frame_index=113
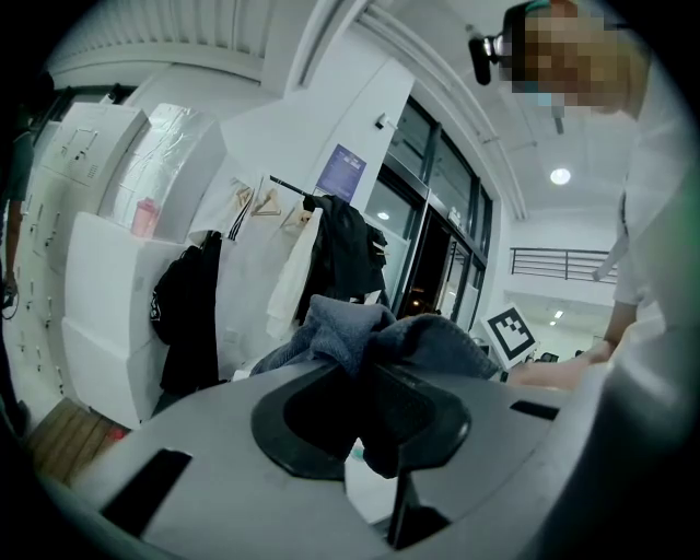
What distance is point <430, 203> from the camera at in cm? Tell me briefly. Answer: 206.3 cm from the camera.
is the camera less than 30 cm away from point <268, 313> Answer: No
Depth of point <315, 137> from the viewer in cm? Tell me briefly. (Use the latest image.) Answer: Maybe 104.0 cm.
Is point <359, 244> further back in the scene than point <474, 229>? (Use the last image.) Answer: No
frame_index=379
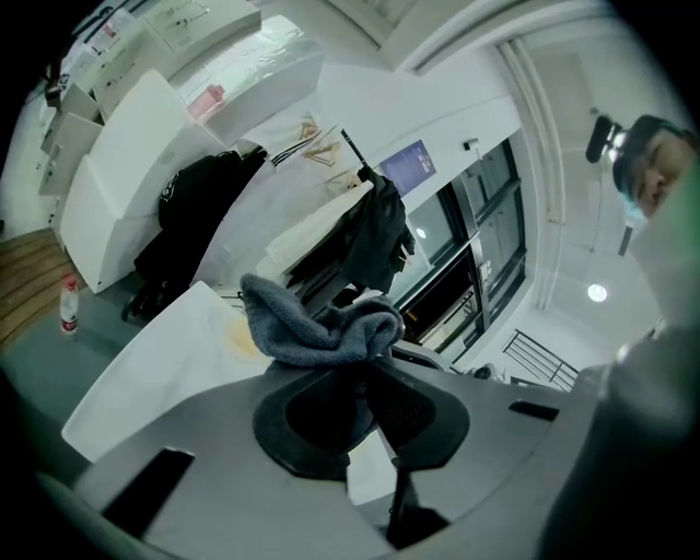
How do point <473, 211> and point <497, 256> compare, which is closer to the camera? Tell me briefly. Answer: Point <473, 211>, it seems.
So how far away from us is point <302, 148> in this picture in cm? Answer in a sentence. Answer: It's about 60.8 cm away.
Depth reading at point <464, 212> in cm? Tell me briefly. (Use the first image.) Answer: About 290.1 cm.
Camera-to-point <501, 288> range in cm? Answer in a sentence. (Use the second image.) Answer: It's 280.3 cm away.
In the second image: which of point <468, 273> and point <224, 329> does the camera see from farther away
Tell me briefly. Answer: Looks like point <468, 273>.
